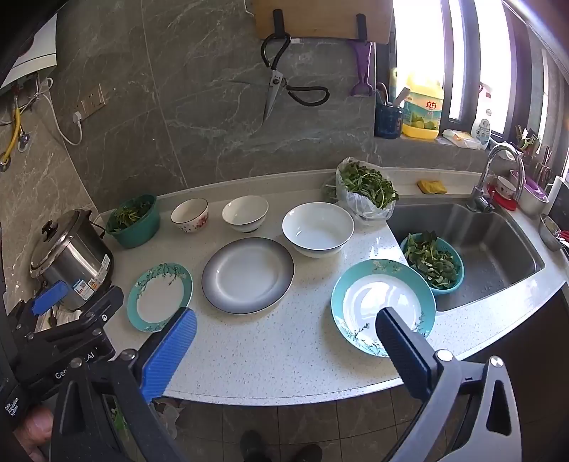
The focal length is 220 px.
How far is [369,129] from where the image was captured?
0.546 meters

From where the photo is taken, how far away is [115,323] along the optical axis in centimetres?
39.4

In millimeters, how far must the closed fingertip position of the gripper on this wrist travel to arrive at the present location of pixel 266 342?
270

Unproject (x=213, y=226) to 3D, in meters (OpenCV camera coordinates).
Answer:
(-0.208, -0.059, 0.602)

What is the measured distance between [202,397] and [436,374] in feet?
1.231

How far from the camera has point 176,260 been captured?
52.4 cm

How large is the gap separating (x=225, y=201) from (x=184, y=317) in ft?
2.055

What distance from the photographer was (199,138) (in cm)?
53.8

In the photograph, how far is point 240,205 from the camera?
571mm

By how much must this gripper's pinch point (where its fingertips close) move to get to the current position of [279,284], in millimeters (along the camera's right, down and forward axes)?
(-14, 39, 303)

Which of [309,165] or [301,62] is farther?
[309,165]

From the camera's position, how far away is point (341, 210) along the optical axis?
1.644 feet

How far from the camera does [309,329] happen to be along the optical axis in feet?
1.221

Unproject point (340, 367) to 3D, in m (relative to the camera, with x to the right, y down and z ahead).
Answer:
(0.092, 0.202, 0.316)

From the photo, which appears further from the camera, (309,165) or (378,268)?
(309,165)

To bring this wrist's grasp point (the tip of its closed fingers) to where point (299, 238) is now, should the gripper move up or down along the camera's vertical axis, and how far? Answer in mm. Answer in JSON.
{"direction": "up", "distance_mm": 56}

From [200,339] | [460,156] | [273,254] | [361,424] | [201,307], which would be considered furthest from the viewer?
[361,424]

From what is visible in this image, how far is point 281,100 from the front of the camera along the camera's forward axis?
0.480 meters

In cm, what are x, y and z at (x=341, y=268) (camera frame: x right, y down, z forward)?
(12.2, 4.8, 45.9)

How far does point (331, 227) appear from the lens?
1.730ft

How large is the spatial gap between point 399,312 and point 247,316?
29.7 cm

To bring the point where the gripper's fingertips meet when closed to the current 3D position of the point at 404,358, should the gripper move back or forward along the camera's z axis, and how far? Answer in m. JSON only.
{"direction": "back", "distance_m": 0.054}

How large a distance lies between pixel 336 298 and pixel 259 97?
520 millimetres

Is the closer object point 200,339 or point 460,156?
point 200,339

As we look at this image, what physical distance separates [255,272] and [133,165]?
55.6cm

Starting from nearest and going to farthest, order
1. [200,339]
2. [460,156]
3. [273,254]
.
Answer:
[200,339], [273,254], [460,156]

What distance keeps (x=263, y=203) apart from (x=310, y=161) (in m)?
0.210
